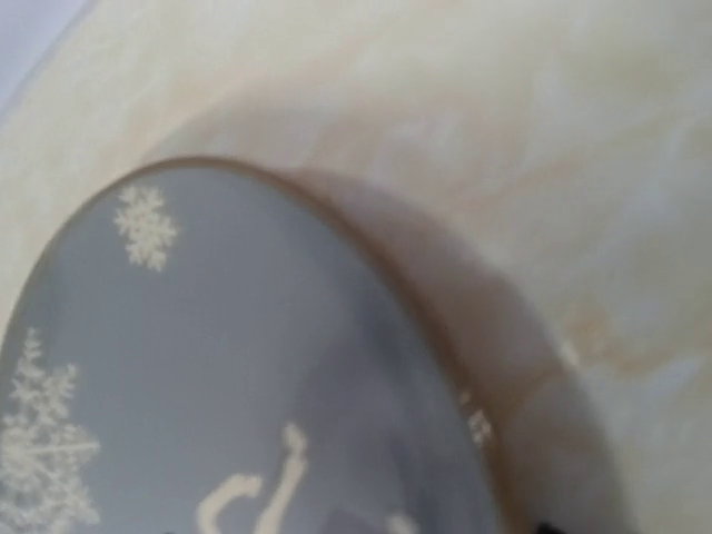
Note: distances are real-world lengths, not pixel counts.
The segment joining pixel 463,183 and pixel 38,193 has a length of twenty-one centimetres.
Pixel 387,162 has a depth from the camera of thirteen centimetres.
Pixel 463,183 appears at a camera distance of eleven centimetres.
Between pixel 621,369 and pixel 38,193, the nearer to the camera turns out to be pixel 621,369.
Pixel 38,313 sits eighteen centimetres from the camera.
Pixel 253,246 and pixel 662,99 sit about nine centimetres from each other.
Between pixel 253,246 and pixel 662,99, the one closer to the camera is pixel 662,99.
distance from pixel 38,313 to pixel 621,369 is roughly eighteen centimetres
